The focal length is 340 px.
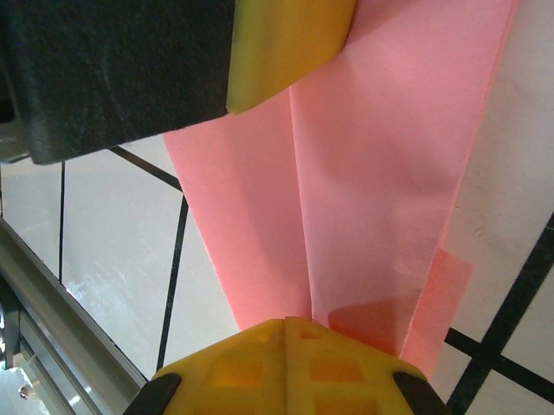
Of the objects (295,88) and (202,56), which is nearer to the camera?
(202,56)

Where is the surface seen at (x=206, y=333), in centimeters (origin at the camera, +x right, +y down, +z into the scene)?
(-2.7, 4.6, 12.9)

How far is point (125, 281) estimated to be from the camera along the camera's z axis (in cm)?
16.0

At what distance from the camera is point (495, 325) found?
71 mm

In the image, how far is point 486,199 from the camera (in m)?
0.068

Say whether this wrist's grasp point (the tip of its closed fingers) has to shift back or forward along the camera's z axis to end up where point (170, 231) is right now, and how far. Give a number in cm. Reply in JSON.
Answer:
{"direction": "forward", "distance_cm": 4.0}

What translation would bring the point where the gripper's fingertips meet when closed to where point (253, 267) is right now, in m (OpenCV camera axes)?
(-0.009, -0.018, 0.008)

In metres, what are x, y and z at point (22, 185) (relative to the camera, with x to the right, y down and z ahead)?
(-0.168, -0.017, 0.223)

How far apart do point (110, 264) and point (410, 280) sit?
14.4 centimetres

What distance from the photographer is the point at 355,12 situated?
7.4 centimetres

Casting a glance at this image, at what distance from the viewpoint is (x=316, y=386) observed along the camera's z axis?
59mm

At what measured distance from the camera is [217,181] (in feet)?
0.342

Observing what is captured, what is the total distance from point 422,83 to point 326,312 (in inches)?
2.28

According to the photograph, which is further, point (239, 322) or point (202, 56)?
point (239, 322)

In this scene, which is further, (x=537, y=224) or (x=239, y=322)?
(x=239, y=322)

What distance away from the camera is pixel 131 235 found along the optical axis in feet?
0.497

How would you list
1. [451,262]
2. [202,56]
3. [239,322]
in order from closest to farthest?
[202,56]
[451,262]
[239,322]

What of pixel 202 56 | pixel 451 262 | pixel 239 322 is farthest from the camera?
pixel 239 322

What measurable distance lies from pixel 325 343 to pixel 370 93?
0.055 meters

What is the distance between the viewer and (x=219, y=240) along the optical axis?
0.110m

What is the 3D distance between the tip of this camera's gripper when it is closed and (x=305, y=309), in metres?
0.010

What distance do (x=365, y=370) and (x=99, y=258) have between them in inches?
6.00

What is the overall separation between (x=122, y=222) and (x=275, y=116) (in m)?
0.102

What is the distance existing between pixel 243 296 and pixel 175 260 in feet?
0.132

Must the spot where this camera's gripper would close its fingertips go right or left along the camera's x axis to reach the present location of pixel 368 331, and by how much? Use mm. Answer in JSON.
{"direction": "right", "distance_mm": 20}

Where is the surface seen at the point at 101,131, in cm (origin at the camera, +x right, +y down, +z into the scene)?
(-2.9, -1.3, 5.7)

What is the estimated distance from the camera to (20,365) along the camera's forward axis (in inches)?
10.83
